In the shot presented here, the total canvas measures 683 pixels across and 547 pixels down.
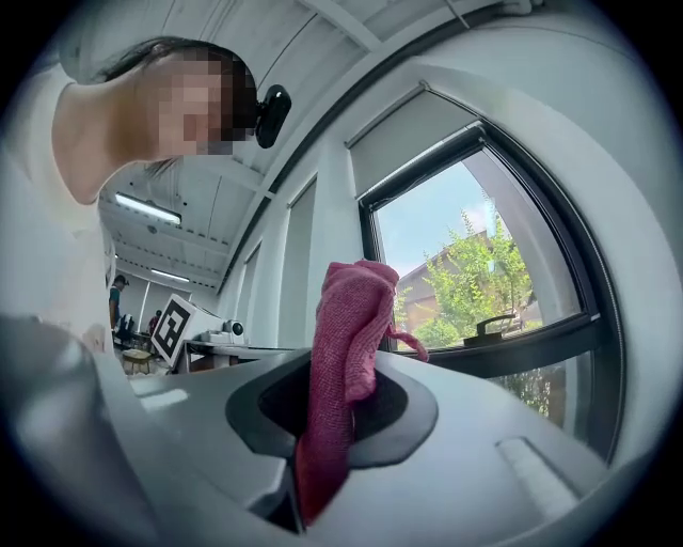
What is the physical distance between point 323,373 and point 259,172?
7.147ft

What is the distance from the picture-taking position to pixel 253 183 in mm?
1546

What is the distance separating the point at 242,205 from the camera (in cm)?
202.3

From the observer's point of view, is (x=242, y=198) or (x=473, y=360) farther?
(x=242, y=198)

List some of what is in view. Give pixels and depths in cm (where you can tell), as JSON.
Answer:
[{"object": "cloth", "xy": [343, 353], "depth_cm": 7.7}, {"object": "glass", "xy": [469, 267]}]

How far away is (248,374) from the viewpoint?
64mm

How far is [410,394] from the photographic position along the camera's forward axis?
0.053 metres

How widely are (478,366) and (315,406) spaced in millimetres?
551

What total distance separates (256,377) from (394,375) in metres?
0.066

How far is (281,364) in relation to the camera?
3.02 inches

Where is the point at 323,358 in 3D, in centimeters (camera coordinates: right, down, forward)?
(-0.9, 4.6, 7.7)

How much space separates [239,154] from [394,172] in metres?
1.718

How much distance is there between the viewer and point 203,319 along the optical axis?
14.8 centimetres

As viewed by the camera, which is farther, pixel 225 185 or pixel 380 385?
pixel 225 185

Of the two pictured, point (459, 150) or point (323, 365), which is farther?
point (459, 150)

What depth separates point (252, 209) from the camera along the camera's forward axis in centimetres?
189.3

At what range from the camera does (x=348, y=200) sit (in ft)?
2.686

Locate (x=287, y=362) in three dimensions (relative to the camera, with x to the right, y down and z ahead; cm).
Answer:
(-2.9, 5.1, 7.9)
